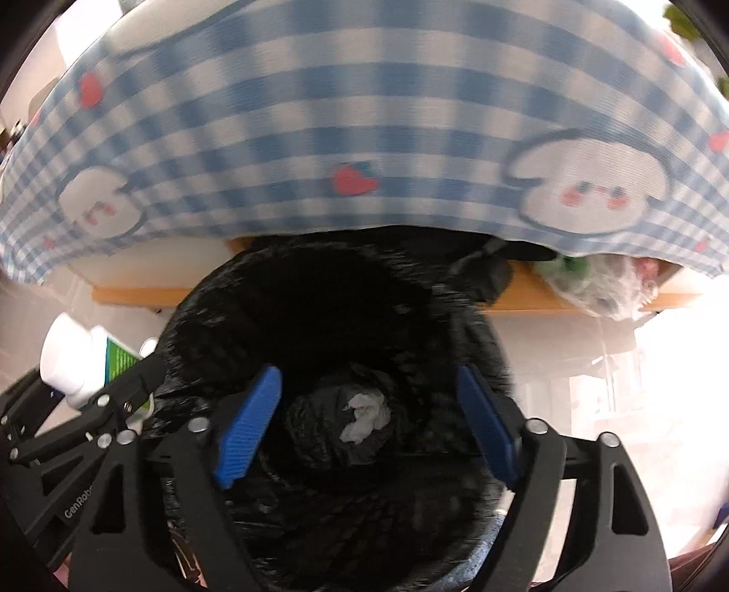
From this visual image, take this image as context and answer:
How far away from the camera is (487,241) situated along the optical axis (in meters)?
0.254

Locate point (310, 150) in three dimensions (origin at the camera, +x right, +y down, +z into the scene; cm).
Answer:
(-2.7, -6.6, 11.2)

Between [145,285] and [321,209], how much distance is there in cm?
34.2

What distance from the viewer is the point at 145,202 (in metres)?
0.130

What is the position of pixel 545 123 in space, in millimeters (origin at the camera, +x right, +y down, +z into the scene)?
(73, -73, 85)

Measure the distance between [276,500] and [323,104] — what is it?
0.311m

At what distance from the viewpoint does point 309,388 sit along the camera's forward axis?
376 millimetres

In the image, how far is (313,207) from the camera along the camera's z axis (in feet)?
0.486

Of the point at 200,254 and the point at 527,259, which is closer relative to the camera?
the point at 200,254

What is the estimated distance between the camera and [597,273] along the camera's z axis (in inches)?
8.84

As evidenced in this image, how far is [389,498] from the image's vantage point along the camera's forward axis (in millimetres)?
229

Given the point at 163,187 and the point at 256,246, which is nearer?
the point at 163,187

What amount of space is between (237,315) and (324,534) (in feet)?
0.698

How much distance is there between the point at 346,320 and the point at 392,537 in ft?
0.704

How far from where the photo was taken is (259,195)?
136 millimetres

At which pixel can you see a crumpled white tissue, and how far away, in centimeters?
(367,417), 36.6 centimeters

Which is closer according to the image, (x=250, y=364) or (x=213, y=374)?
(x=213, y=374)

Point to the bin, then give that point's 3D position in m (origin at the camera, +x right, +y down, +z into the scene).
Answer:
(319, 291), at (-0.046, -0.004, 0.248)

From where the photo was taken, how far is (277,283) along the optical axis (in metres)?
0.232

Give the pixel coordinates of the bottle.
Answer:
[87,364]
